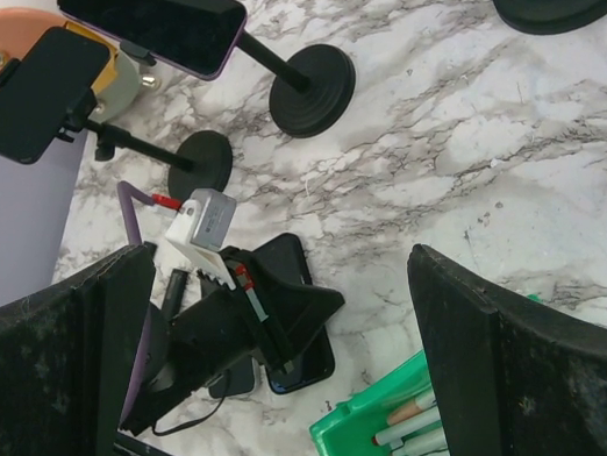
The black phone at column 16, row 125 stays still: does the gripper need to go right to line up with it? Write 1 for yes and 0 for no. 0
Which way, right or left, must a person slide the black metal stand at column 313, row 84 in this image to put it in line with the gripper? left
